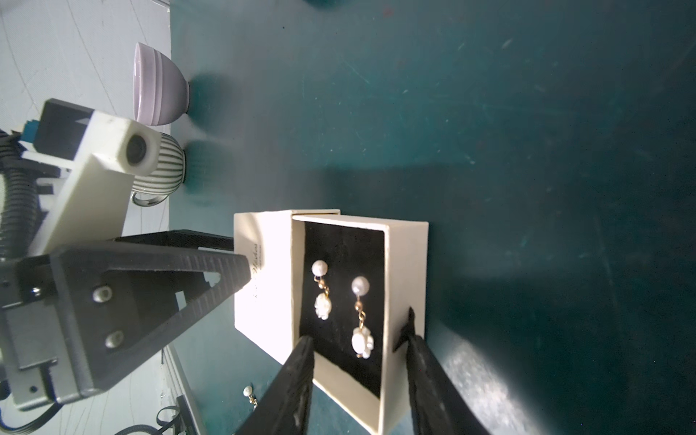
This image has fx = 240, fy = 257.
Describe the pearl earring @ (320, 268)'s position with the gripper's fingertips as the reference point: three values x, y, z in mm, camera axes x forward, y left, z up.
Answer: 37, 18, 23
